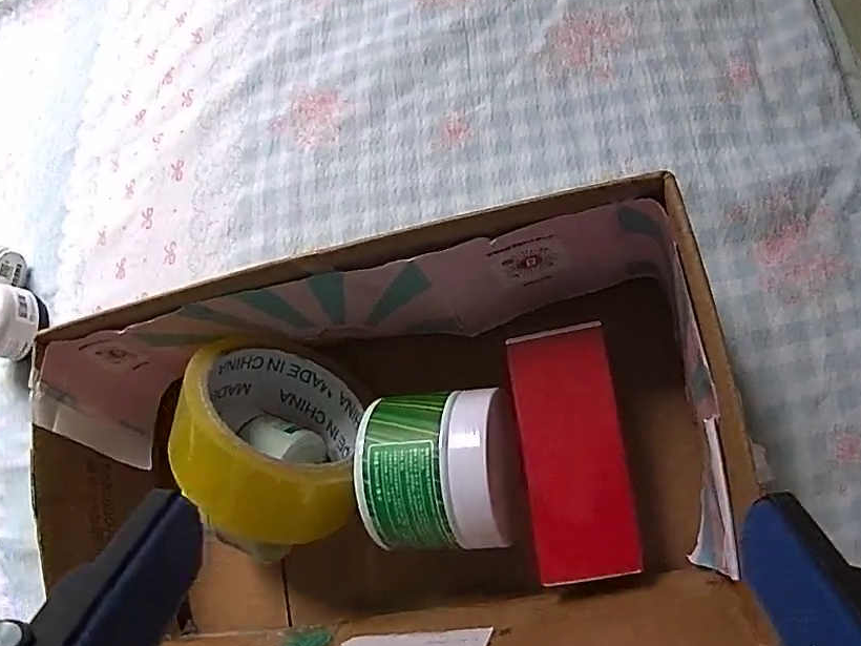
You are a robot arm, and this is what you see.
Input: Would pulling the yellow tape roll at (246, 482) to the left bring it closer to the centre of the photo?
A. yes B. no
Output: B.
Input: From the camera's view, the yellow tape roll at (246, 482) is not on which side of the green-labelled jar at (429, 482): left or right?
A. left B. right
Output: B.
